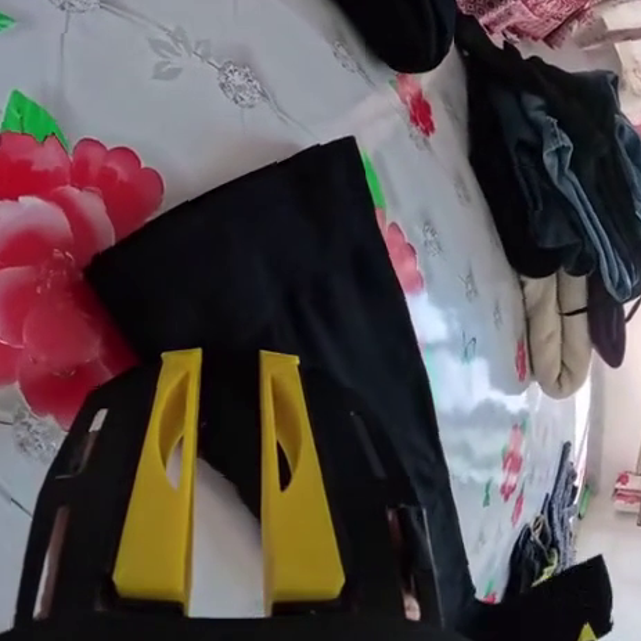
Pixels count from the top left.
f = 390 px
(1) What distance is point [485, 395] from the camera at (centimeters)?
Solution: 52.4 centimeters.
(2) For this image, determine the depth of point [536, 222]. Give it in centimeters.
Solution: Estimated at 53.0 centimeters.
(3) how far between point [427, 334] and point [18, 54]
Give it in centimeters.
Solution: 38.5 centimeters or so.
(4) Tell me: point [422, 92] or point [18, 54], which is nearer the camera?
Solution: The closer one is point [18, 54].
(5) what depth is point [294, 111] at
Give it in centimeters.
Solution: 26.2 centimeters or so.
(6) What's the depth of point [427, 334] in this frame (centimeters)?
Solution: I'd estimate 38.4 centimeters.
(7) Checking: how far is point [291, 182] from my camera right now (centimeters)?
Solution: I'd estimate 23.1 centimeters.
